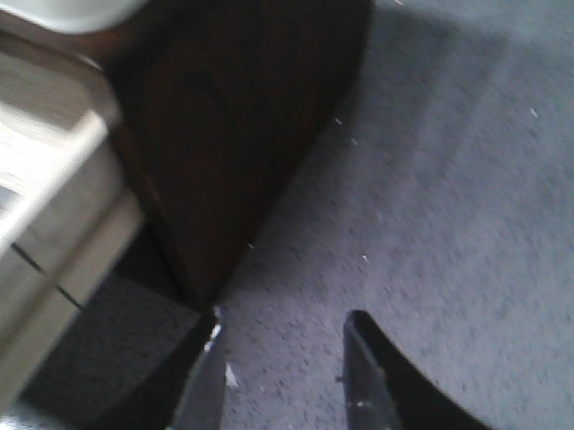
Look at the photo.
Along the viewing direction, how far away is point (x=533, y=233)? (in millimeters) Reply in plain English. Roughly 337 mm.
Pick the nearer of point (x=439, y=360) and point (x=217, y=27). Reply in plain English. Point (x=217, y=27), I think.
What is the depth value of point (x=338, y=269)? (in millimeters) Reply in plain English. Around 325 mm.
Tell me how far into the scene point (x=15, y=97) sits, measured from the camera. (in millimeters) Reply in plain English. 244 mm or so.
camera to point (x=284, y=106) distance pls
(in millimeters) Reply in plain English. It's about 278 mm away.
